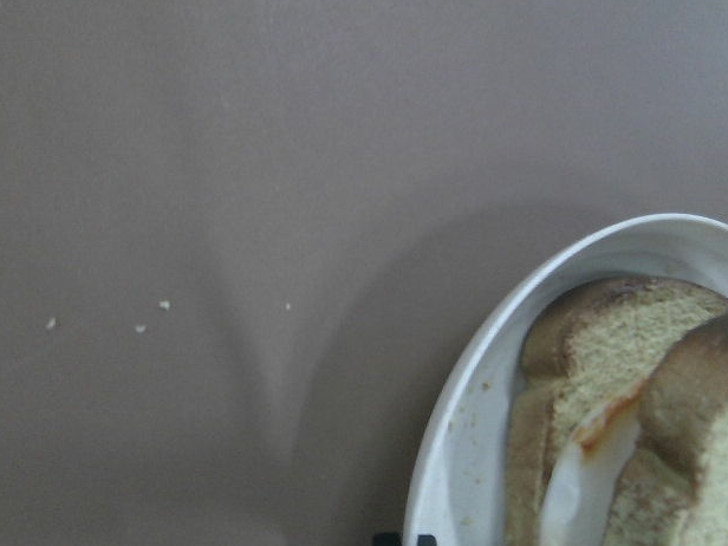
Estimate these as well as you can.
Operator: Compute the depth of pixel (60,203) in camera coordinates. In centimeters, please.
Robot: Depth: 14.7 centimeters.
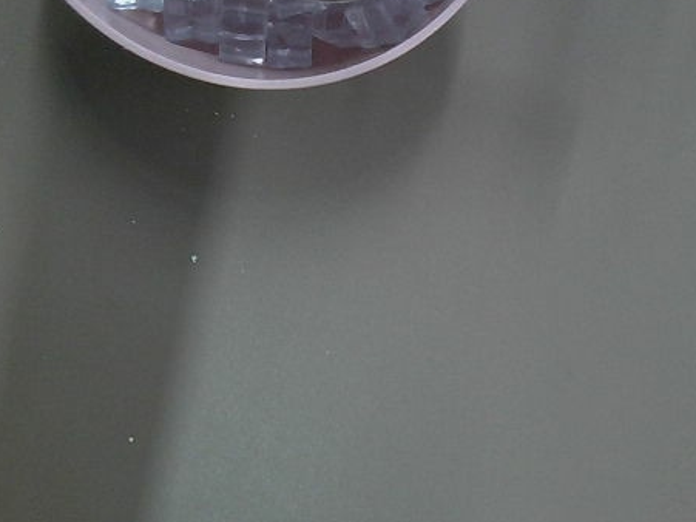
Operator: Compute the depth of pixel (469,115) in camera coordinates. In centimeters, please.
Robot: Depth: 36.3 centimeters.
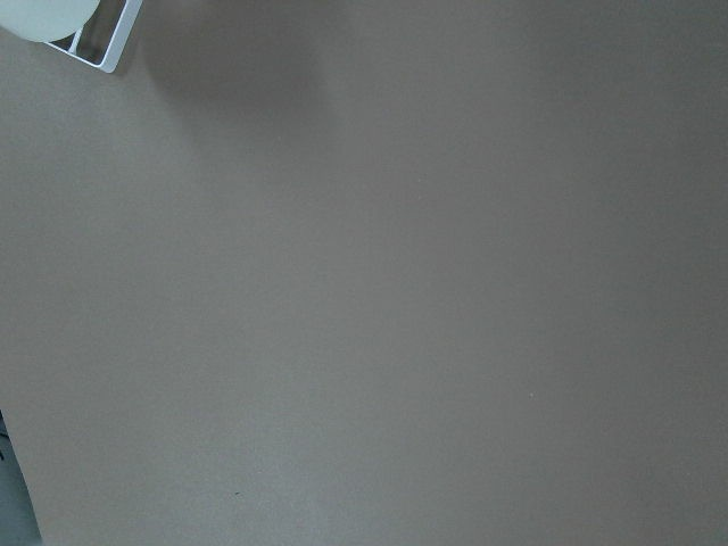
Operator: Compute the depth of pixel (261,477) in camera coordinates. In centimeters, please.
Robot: Depth: 38.7 centimeters.
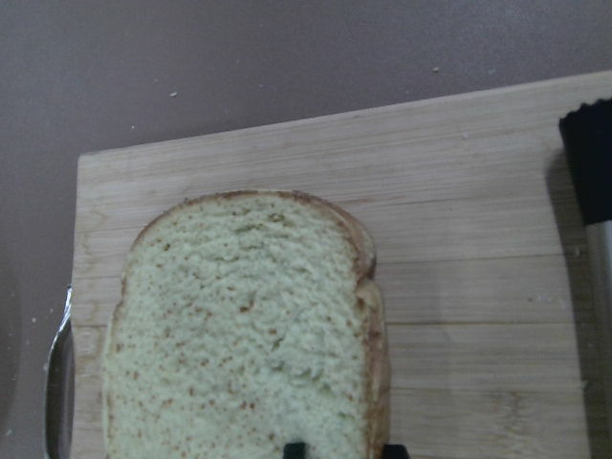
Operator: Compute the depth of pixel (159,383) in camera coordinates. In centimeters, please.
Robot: Depth: 17.1 centimeters.
